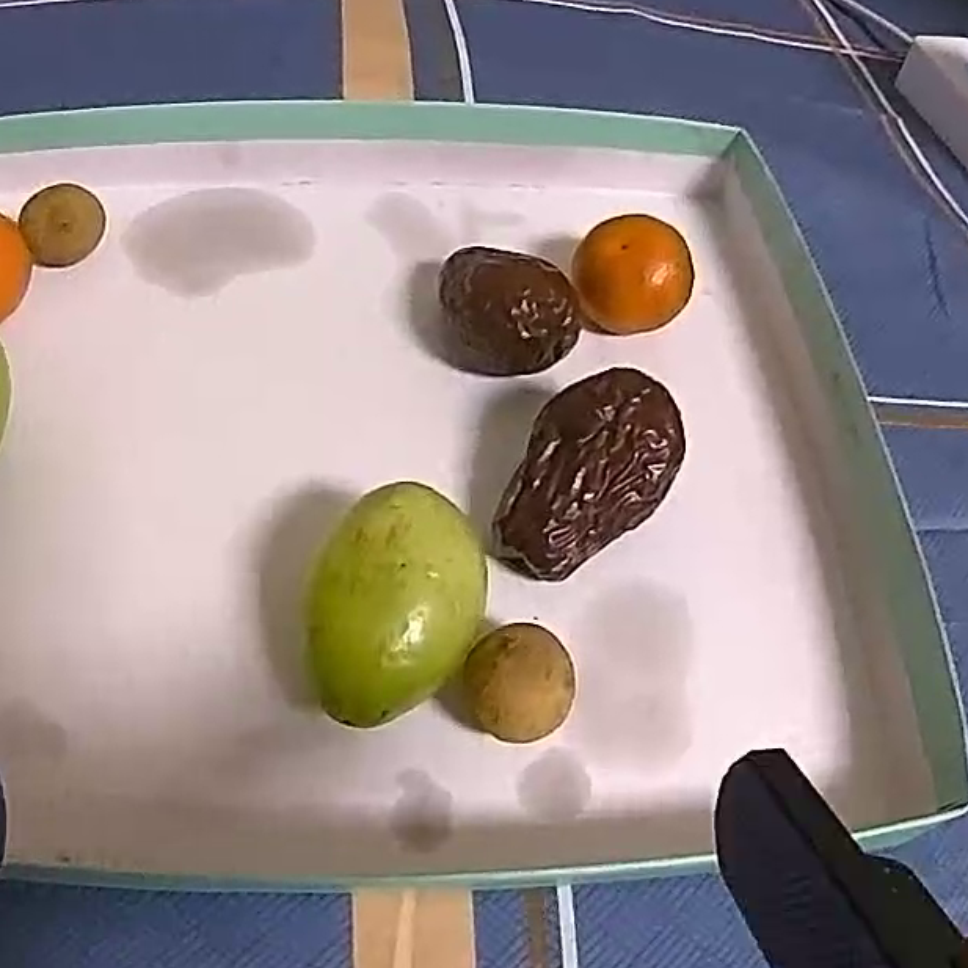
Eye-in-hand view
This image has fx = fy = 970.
Width of the green fruit at 397,596 greater than 74 millimetres? True or false?
Answer:
False
Width of the dark wrinkled fruit at 606,447 greater than 70 millimetres? True or false?
Answer:
False
Which sits further from the lens, the dark wrinkled fruit at 606,447 or the green fruit at 397,596?
Answer:
The dark wrinkled fruit
So how long's the dark wrinkled fruit at 606,447 in millimeters?
Answer:
56 millimetres
In the actual world, the dark wrinkled fruit at 606,447 is how far from the green fruit at 397,596 in millimeters?
Answer:
66 millimetres
Please tell me the depth of the white tray at 214,385 as seen from the camera. Measure in millimeters.
Answer:
265 millimetres
